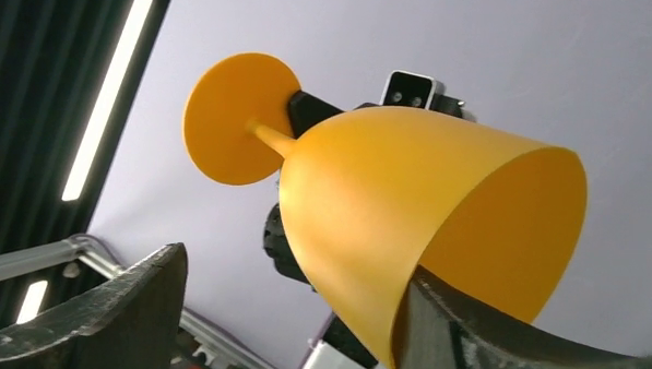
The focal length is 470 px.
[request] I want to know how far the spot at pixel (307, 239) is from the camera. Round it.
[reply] roughly 0.16 meters
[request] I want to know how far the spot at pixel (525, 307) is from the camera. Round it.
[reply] roughly 0.17 meters
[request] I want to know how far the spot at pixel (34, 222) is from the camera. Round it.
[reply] roughly 2.16 meters
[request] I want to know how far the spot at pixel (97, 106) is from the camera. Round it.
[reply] roughly 2.19 meters
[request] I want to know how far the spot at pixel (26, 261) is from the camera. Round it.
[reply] roughly 0.76 meters
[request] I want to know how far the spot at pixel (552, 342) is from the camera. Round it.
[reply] roughly 0.08 meters
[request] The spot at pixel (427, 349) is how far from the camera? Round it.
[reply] roughly 0.10 meters
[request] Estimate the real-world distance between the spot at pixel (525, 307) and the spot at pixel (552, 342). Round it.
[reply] roughly 0.10 meters
